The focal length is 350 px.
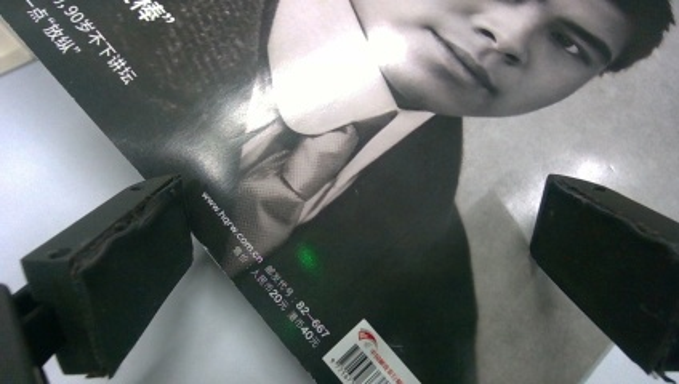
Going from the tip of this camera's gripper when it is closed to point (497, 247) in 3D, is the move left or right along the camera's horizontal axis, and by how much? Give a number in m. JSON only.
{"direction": "right", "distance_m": 0.033}

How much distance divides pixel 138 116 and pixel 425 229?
0.078 metres

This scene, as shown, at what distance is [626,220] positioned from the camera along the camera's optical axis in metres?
0.064

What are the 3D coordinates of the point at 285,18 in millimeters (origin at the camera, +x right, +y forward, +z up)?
(-15, 96, 48)

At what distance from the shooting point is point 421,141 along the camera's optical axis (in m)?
0.095

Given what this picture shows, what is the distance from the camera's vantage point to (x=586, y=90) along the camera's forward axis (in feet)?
0.351

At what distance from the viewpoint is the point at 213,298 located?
0.331 ft

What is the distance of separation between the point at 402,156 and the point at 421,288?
0.114 ft

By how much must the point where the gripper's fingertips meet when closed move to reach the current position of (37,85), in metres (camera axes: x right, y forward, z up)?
(-0.115, 0.007, 0.044)

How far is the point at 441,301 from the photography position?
0.290 ft

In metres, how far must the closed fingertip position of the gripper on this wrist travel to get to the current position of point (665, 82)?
0.108

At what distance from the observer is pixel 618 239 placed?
0.065 m

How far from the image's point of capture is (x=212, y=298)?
101 millimetres

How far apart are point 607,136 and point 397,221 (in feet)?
0.238

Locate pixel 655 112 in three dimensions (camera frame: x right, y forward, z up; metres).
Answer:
(0.101, 0.110, 0.025)

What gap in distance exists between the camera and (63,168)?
110 mm

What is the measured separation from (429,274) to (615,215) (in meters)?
0.041

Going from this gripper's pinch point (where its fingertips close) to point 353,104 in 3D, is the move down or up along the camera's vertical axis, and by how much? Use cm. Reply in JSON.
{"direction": "up", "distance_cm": 3.1}

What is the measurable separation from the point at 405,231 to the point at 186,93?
66mm

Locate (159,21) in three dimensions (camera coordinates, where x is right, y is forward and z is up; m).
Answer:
(-0.047, 0.090, 0.045)

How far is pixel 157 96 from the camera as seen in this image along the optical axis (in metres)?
0.087

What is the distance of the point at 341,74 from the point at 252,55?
2.4cm
